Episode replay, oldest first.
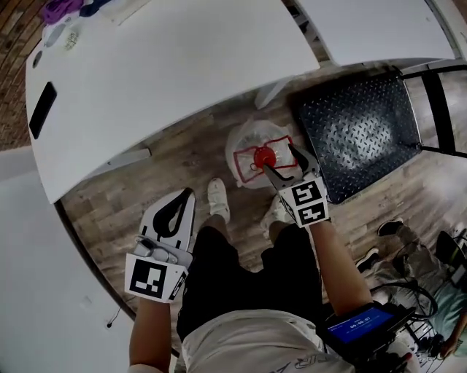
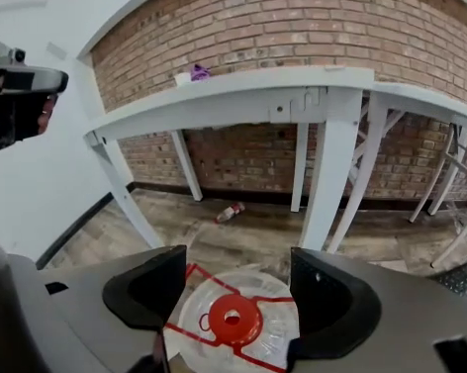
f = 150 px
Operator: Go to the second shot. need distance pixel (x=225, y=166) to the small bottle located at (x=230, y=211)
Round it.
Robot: 0.30 m
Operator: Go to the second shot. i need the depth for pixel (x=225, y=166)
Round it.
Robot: 0.97 m
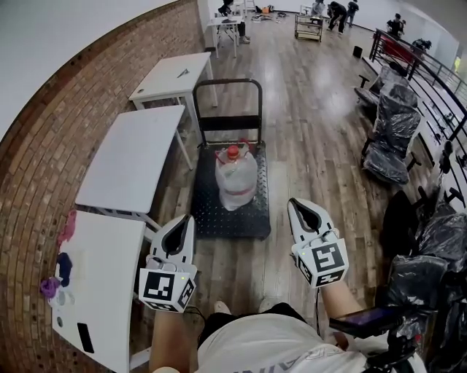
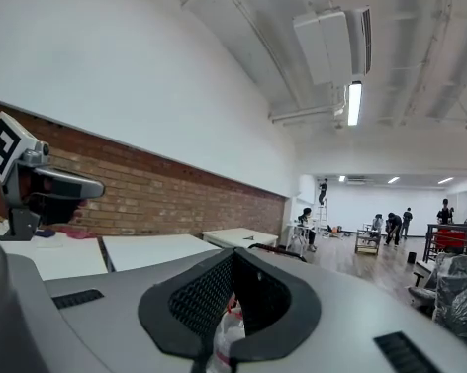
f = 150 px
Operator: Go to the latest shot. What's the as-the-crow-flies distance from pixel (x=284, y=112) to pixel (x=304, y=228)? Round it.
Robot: 2.82 m
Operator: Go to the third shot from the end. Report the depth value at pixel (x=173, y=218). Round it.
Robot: 1.04 m
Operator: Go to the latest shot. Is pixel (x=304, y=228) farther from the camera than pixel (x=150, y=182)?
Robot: Yes
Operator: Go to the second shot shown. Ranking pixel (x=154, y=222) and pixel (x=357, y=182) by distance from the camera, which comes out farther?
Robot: Pixel (x=154, y=222)
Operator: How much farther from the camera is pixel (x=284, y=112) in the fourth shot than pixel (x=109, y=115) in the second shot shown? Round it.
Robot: 2.19 m
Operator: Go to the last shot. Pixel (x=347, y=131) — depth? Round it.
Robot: 2.94 m
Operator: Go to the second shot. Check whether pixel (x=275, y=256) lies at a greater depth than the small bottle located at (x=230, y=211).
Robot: No
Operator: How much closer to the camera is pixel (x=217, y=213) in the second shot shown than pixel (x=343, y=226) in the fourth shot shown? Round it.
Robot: 3.49 m
